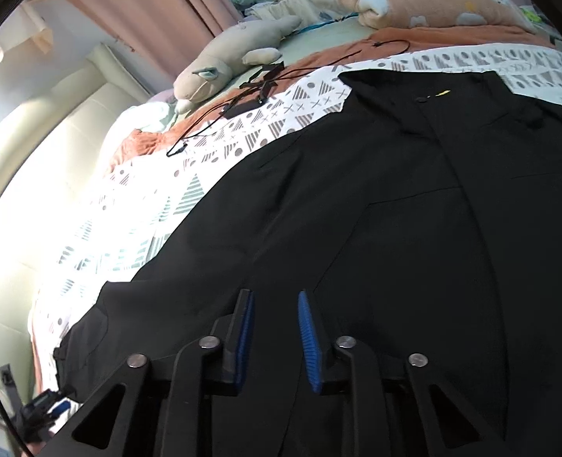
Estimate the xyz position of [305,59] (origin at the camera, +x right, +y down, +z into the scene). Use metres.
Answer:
(0.067, -0.450, 0.525)

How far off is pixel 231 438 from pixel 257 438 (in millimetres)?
23

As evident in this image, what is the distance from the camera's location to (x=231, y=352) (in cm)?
7.4

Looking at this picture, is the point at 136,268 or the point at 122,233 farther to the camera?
the point at 122,233

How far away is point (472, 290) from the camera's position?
0.364ft

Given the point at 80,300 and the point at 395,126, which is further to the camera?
the point at 80,300

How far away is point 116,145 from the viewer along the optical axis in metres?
0.769

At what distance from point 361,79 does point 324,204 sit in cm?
18.6

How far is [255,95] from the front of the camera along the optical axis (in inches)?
19.09

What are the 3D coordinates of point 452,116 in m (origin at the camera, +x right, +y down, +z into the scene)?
(0.184, -0.121, 0.188)

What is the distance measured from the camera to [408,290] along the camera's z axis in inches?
5.28

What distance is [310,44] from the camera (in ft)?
2.070

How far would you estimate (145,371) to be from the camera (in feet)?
0.191

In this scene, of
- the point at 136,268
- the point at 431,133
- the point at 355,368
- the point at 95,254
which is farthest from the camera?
the point at 95,254

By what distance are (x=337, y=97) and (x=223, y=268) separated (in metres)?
0.303

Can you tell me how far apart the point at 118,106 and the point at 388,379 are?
1.458m

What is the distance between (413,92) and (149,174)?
1.880ft

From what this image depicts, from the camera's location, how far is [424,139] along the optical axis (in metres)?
0.191

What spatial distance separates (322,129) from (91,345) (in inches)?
18.04

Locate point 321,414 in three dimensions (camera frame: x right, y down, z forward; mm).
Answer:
(26, 114, 114)

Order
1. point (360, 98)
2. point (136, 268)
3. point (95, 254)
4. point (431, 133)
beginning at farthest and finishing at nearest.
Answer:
1. point (95, 254)
2. point (136, 268)
3. point (360, 98)
4. point (431, 133)

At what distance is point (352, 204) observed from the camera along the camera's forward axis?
0.634 feet
